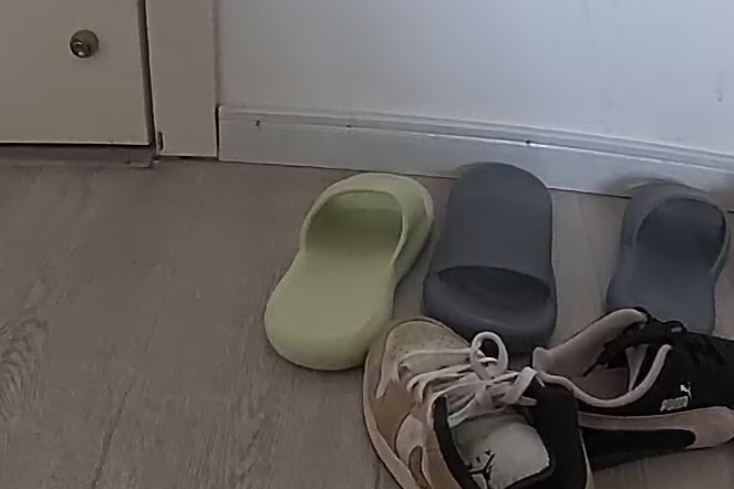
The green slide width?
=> 0.097 meters
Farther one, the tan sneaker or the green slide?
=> The green slide
